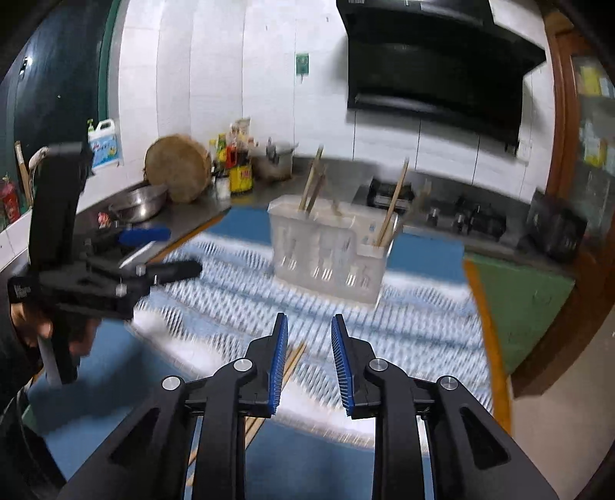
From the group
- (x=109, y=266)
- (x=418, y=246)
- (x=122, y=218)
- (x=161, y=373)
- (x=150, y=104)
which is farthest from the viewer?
(x=150, y=104)

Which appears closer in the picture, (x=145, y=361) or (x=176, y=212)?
(x=145, y=361)

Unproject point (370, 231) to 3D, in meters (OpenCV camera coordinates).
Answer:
(0.102, -0.048, 0.367)

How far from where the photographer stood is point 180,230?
0.69m

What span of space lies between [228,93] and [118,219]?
850mm

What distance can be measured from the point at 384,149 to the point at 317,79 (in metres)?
0.51

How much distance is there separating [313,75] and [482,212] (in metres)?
1.05

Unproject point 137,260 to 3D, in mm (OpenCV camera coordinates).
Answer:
(-464, -3, 529)

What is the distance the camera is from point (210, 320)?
1.167ft

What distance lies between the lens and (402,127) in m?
0.96

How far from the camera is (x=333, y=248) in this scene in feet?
1.12

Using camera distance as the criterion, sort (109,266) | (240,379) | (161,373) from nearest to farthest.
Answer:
(240,379), (109,266), (161,373)

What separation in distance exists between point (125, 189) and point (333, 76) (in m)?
1.16

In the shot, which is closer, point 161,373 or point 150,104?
point 161,373

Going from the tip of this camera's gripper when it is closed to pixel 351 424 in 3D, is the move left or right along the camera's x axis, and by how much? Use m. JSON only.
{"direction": "right", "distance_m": 0.050}

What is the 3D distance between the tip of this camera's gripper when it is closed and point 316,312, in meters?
0.25

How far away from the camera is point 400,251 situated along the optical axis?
52.4cm

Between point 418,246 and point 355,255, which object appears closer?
point 355,255

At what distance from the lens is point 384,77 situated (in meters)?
0.80

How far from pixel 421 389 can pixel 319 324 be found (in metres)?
0.29

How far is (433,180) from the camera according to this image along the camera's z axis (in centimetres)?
102.4

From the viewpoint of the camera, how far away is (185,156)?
0.78 metres

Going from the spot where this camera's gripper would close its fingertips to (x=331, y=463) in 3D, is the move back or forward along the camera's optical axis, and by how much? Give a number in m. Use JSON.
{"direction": "forward", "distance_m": 0.052}

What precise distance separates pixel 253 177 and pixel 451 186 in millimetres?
1021

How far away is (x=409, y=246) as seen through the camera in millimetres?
532

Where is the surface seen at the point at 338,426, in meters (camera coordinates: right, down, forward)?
(0.036, 0.186, 0.219)

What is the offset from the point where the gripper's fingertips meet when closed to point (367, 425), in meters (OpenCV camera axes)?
(0.069, 0.150, 0.089)
